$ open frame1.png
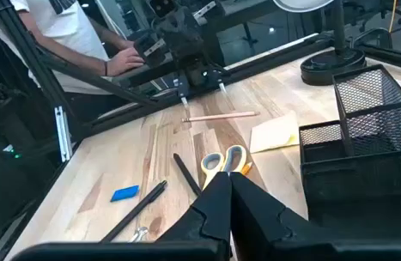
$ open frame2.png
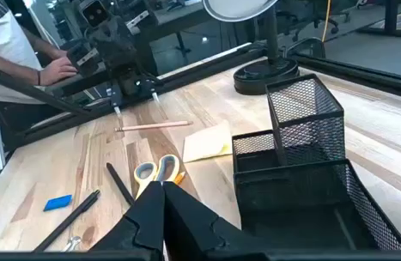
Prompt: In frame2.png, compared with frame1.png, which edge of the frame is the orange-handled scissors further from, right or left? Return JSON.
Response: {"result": "right"}

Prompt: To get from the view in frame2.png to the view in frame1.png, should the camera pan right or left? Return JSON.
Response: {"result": "left"}

